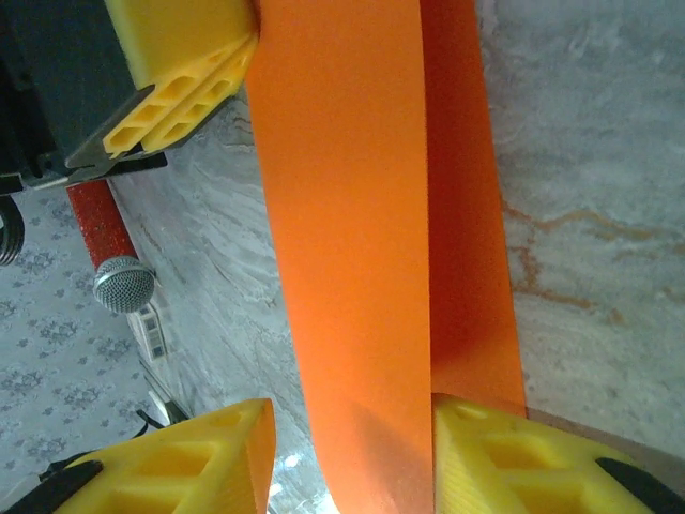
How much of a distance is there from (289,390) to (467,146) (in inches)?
6.22

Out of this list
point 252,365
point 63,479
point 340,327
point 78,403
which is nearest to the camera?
point 63,479

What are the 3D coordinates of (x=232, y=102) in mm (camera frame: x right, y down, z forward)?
(-45, -63, 168)

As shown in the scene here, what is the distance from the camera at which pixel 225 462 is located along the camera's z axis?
0.064 meters

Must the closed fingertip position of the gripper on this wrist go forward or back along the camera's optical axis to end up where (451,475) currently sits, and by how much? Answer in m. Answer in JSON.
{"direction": "back", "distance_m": 0.023}

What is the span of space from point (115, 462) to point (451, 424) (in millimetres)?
56

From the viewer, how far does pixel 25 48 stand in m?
0.114

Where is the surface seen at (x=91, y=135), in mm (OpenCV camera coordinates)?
(-72, -35, 118)

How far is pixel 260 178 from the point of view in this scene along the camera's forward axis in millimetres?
167

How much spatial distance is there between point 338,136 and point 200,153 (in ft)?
0.397

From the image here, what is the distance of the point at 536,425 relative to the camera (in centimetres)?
7.4

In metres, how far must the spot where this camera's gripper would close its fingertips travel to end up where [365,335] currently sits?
0.037

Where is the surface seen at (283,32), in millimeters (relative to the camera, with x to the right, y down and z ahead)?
(-18, -66, 121)

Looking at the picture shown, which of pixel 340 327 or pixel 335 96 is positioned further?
pixel 340 327

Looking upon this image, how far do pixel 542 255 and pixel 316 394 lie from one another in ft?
0.380

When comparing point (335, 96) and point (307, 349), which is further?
point (307, 349)

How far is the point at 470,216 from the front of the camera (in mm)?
91

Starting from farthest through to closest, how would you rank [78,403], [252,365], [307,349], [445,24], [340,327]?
[78,403] → [252,365] → [307,349] → [340,327] → [445,24]

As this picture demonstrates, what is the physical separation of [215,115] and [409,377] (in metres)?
0.140

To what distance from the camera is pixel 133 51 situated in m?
0.109

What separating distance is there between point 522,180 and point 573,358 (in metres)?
0.037

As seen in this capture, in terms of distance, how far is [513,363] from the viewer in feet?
0.307

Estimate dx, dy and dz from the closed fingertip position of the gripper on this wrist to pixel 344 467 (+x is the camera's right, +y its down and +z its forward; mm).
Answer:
(-1, 50, 76)

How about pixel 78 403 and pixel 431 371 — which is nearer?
pixel 431 371

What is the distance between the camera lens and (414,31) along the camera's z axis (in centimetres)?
8.6

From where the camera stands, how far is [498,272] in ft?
0.296

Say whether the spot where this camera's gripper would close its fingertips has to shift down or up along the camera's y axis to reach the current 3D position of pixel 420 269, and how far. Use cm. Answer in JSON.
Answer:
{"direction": "up", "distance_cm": 3.3}
